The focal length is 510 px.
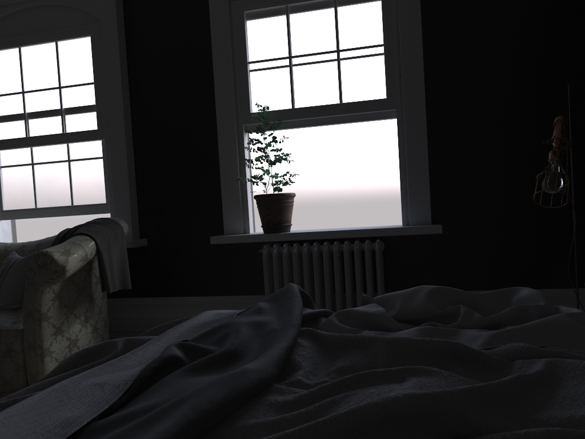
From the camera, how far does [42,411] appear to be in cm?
103

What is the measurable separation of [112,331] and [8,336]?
1.68 meters

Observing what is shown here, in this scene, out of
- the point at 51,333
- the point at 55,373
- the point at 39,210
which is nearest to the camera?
the point at 55,373

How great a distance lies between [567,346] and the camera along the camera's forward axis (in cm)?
129

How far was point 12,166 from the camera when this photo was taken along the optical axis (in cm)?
525

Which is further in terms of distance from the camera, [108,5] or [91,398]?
[108,5]

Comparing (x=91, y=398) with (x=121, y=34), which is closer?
(x=91, y=398)

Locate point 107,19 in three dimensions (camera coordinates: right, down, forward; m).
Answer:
(-1.76, -2.00, 4.80)

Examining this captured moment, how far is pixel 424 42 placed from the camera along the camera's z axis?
14.1ft

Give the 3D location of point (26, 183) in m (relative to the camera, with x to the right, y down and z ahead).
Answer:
(-2.74, -0.47, 5.23)

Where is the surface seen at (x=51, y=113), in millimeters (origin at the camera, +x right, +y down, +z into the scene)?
(-2404, -1159, 5058)

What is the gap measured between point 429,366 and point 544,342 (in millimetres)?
306

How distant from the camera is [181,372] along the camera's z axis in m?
1.27

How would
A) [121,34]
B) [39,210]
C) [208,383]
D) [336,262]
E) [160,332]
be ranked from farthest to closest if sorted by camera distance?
[39,210] → [121,34] → [336,262] → [160,332] → [208,383]

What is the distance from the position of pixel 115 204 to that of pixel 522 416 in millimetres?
4488

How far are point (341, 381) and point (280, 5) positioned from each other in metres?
4.03

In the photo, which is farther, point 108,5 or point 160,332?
point 108,5

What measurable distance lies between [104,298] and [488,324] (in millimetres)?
3324

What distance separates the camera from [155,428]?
931 mm

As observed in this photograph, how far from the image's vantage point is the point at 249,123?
15.0 feet

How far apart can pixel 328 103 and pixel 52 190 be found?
9.65 feet

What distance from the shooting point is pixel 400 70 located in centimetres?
427

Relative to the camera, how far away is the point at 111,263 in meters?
3.73
